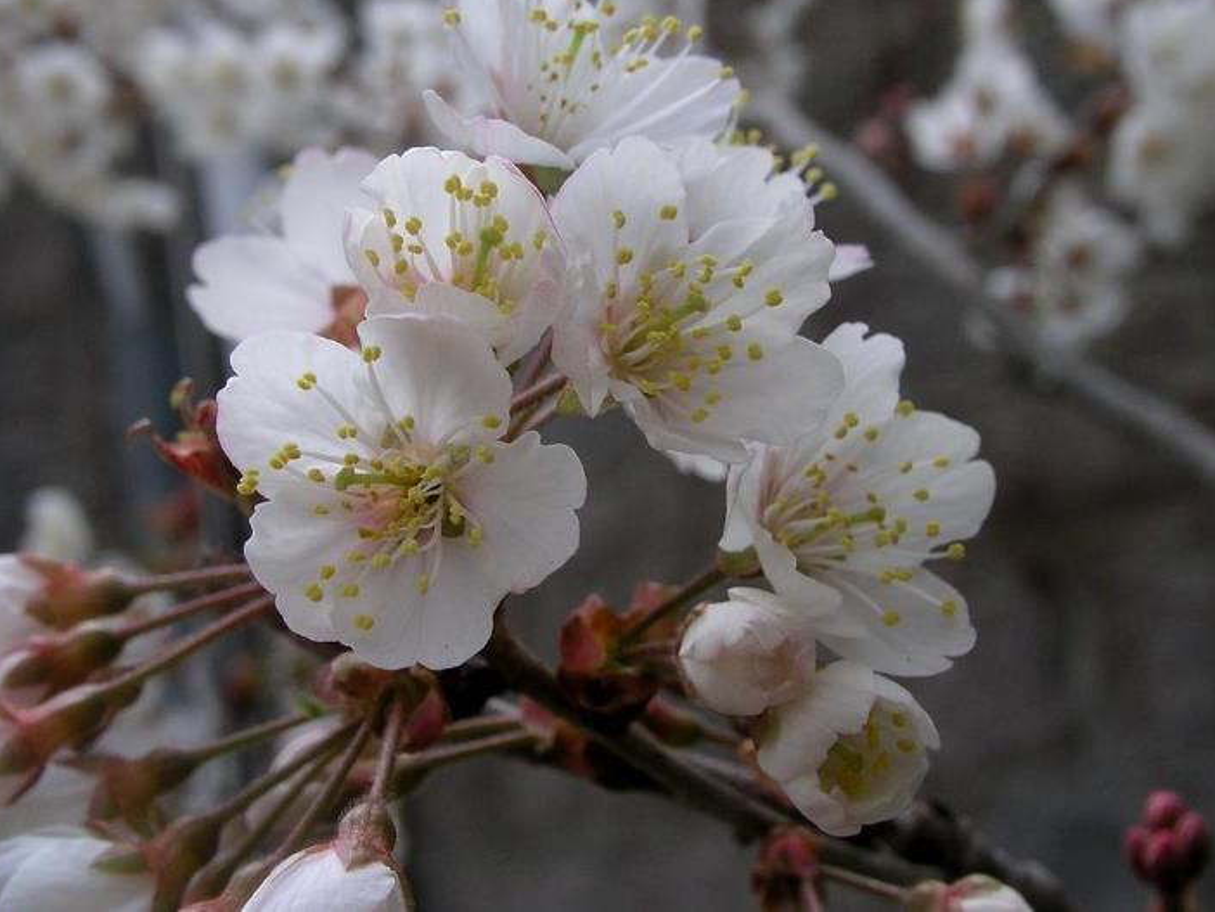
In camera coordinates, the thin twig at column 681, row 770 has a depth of 151mm.
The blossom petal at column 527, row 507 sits 137mm from the camera.
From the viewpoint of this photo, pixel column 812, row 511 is 152mm away.
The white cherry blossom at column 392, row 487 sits 143mm from the camera.
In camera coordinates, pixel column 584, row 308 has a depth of 136mm.
